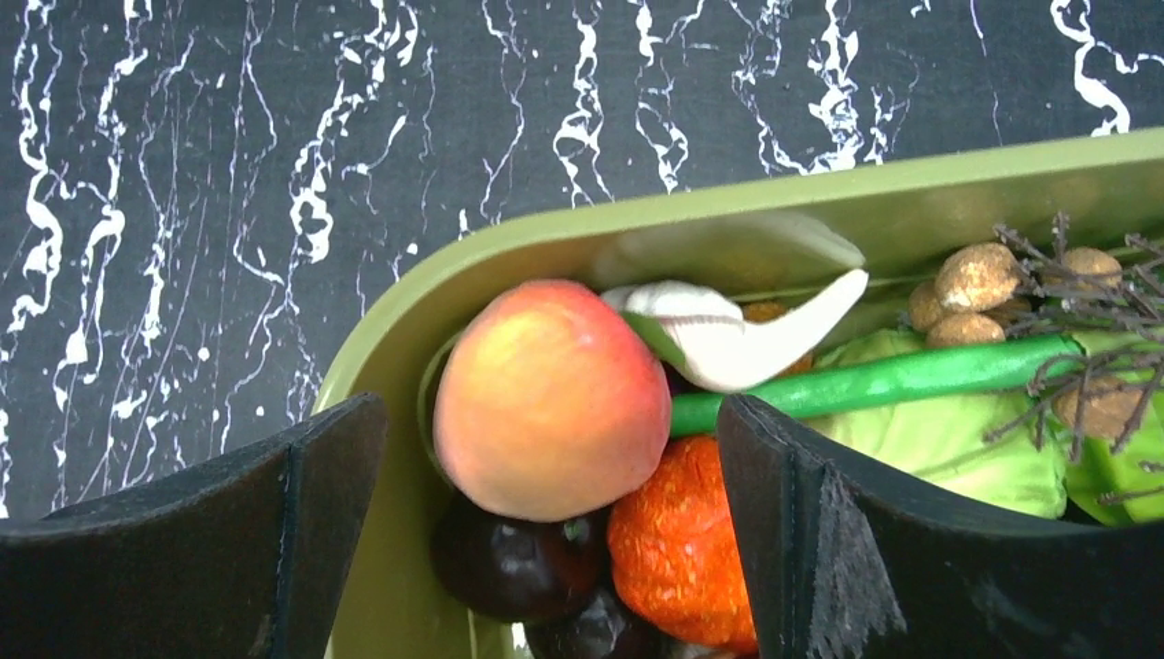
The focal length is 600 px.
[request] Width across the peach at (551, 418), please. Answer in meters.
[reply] I'd say 0.07 meters.
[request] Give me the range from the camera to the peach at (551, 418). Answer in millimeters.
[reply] Looks like 156 millimeters.
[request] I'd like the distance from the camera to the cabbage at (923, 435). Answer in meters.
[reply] I'd say 0.20 meters.
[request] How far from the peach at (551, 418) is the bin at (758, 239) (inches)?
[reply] About 3 inches.
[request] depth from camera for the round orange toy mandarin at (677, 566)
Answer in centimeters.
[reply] Depth: 20 centimeters.
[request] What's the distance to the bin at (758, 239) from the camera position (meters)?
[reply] About 0.18 meters from the camera.
